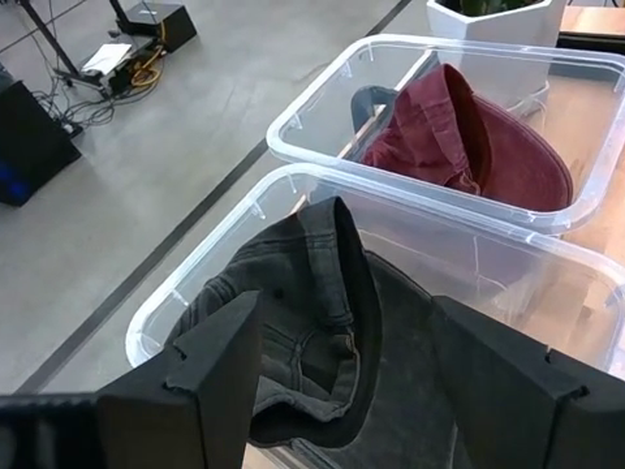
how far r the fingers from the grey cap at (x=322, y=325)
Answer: 220 mm
